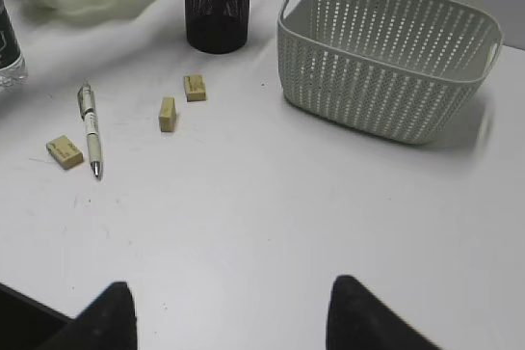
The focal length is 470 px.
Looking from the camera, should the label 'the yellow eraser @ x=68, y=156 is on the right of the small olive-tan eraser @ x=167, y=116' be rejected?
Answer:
Yes
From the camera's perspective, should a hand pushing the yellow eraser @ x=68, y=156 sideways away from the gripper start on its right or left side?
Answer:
Right
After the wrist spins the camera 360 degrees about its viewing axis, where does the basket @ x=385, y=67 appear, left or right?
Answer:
Right
